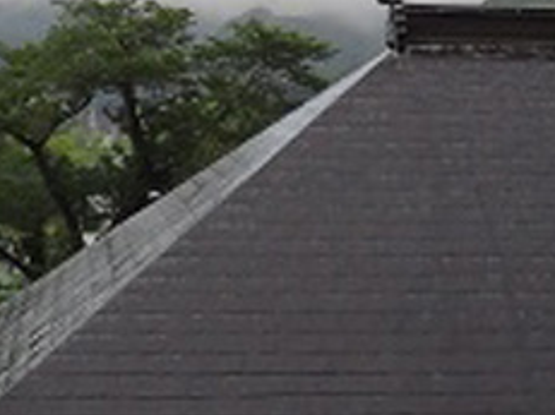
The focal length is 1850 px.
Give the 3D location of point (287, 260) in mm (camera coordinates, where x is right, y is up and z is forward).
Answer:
(75, -395, 13886)

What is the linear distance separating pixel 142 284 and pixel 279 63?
21.0 meters

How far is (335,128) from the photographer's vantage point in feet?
50.7

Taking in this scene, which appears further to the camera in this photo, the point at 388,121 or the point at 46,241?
the point at 46,241

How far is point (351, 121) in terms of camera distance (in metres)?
15.6

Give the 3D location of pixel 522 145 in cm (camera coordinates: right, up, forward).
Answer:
(208, 53, 1566)

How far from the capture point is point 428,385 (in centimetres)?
1286

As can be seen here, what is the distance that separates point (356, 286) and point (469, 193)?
1.70 metres

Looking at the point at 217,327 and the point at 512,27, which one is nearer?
the point at 217,327

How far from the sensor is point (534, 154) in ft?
51.0

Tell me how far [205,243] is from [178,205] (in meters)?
2.88

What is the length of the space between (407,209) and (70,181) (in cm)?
1858

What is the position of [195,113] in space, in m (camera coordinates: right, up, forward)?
(-1.45, 1.68, 32.98)

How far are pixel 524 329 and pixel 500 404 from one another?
3.02ft

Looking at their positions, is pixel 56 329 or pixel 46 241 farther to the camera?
pixel 46 241

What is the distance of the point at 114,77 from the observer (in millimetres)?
32413

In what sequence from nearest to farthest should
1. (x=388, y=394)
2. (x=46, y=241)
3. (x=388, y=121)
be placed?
(x=388, y=394) → (x=388, y=121) → (x=46, y=241)

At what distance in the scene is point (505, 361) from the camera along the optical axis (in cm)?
1316

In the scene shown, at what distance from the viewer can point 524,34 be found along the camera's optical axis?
55.6 ft

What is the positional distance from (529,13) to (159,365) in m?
5.78

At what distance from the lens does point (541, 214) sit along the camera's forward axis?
14801 mm

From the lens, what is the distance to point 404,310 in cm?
1354

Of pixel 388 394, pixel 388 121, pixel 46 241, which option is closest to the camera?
pixel 388 394
